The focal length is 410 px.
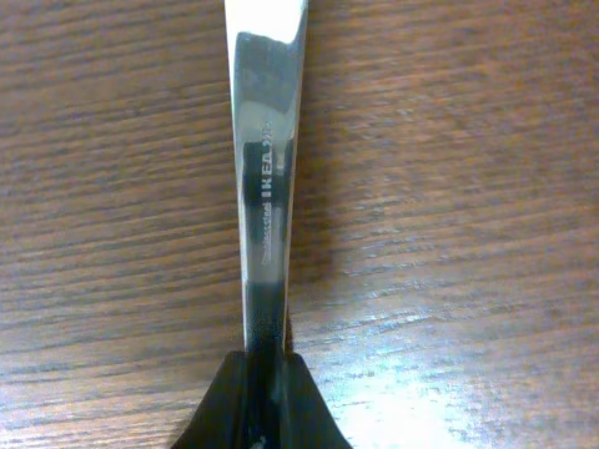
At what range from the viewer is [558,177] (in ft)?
0.322

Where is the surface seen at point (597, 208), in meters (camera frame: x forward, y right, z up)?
(0.100, 0.069, 0.004)

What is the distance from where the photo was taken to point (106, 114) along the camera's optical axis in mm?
88

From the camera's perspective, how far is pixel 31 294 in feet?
0.300

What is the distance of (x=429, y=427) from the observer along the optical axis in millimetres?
104

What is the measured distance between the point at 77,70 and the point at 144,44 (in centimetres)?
1.6

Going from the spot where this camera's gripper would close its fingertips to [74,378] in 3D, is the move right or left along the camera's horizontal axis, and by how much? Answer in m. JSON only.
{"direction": "left", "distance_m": 0.046}

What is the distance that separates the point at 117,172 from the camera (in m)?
0.090

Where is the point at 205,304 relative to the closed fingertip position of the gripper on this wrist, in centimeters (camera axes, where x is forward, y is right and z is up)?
(0.1, -1.3, 1.5)

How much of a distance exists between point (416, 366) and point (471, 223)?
0.037 meters

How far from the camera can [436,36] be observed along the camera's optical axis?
0.092 metres

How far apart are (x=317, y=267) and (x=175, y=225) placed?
0.035 metres

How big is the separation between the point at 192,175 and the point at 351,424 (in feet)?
0.238

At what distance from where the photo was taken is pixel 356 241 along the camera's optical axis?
0.096 m

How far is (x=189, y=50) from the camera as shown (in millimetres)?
87

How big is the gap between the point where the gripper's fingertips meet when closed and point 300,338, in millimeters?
12

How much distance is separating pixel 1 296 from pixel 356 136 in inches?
3.64

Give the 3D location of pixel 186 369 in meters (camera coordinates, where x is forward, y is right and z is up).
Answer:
(0.097, -0.028, -0.036)

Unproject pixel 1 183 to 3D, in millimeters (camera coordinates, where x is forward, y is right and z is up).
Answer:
(88, -69, 9)

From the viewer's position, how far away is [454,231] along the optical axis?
0.321ft

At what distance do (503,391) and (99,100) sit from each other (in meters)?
0.119
